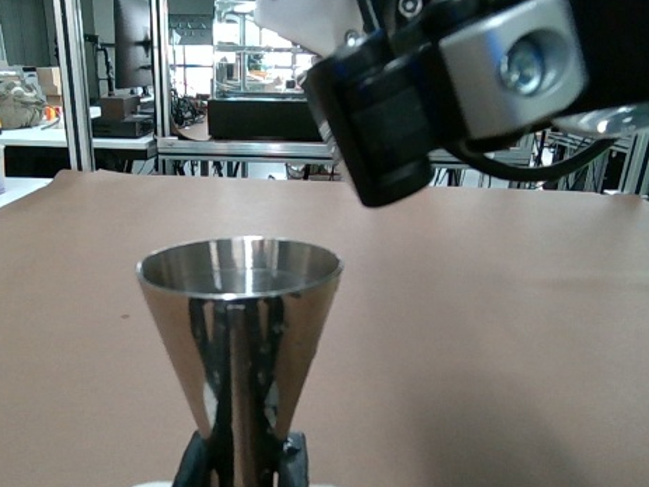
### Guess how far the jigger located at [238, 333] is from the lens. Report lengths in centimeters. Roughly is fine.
11 cm.

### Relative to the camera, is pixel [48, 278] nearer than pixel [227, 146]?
Yes.

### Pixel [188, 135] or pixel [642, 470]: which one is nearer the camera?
Pixel [642, 470].

